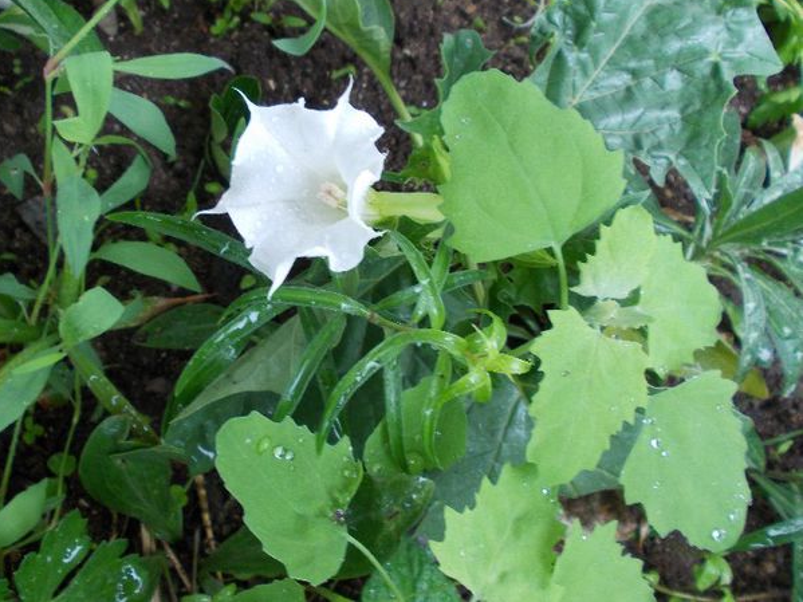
How far does the camera sit from the dry stick at <205, 512>? Answer in mm. No need to be exact. Return JSON.
Answer: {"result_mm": 509}
What's the camera depth reading for the green stem at <562, 278>? Answer in mm. No need to be exact. Return JSON.
Answer: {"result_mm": 403}
Order the broad green leaf at <520, 169> and pixel <150, 319> by distance to the camera: which is closest? Return JSON.
Answer: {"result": "broad green leaf at <520, 169>"}
Which is at a greater distance from the camera, pixel <373, 408> or pixel <272, 11>? Return JSON.
Answer: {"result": "pixel <272, 11>"}
Quick one: depth of pixel <157, 24>? Answer in mm. No need to be exact. Return JSON.
Answer: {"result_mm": 534}
distance the green stem at <562, 278> and the broad green leaf at <520, 169>
Answer in mm. No need to be exact. Return JSON.
Answer: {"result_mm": 37}
